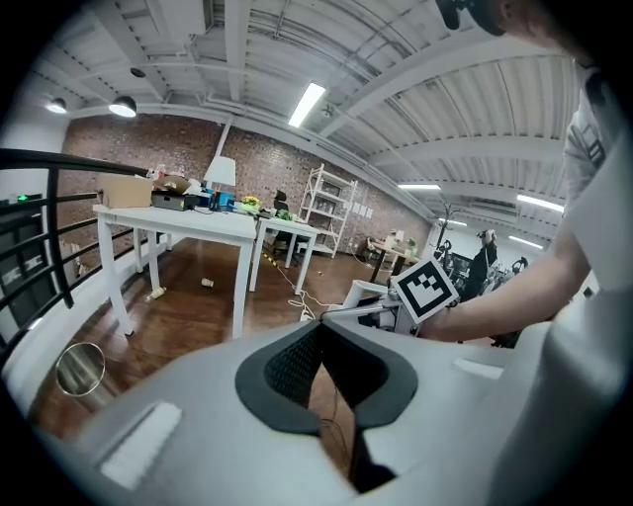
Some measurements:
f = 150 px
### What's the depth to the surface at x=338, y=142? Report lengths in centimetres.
357.7

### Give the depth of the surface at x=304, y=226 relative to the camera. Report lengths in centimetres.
159.3

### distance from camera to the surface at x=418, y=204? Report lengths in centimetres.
511.3

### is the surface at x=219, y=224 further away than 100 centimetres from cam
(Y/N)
N

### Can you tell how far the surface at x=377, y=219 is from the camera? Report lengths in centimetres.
496.0

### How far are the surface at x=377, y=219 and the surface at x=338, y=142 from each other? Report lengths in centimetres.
278.6

